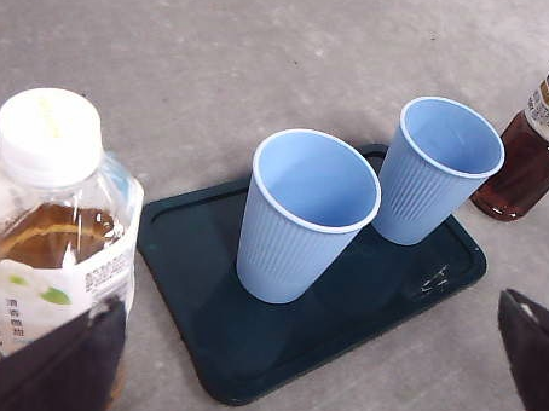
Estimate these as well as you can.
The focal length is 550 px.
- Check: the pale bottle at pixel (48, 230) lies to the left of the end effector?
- Yes
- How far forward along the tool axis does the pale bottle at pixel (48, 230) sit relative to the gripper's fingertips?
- About 6.4 centimeters
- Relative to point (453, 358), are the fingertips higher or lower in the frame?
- Higher
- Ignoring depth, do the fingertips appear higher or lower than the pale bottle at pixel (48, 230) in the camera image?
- Lower
